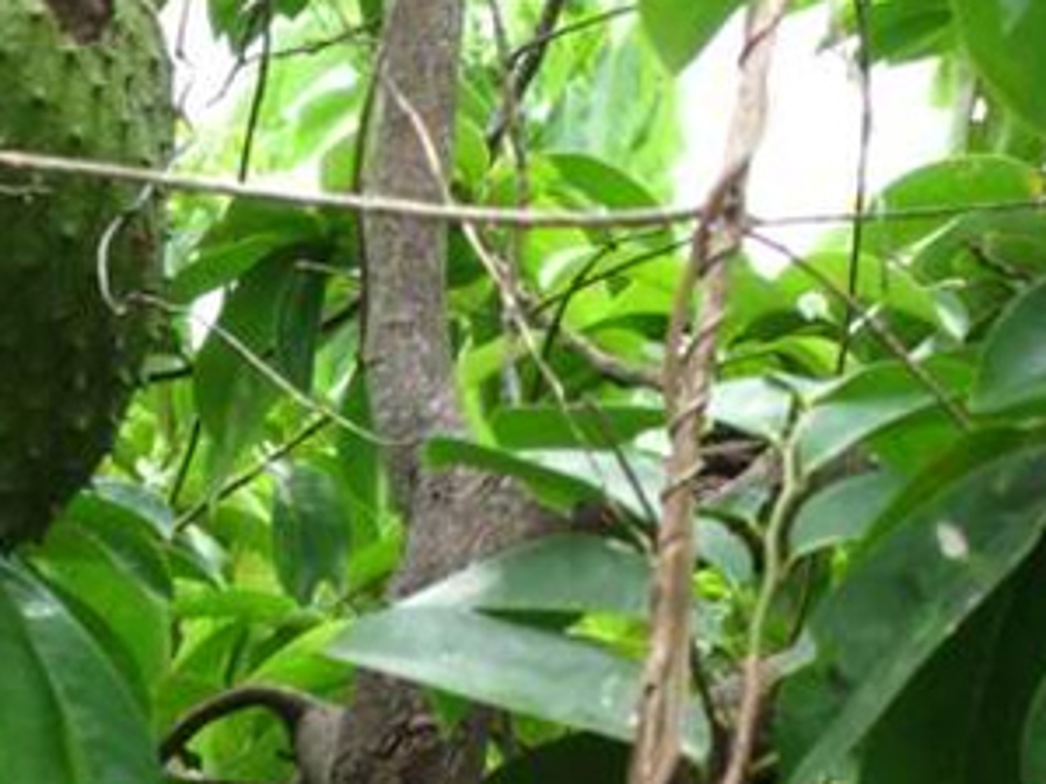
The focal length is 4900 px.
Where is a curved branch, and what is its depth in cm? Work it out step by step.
Pixel: (236, 705)
Edges: (159, 743), (323, 705)
Apparent size = sqrt((323 - 159)^2 + (743 - 705)^2) = 168 px
Physical size ≈ 5.5 cm
Distance from the camera = focal length * physical size / apparent size = 4900 * 5.5 / 168 = 160.4 cm
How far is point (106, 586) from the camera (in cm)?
172.4
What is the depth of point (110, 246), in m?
1.592
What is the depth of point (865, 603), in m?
1.292
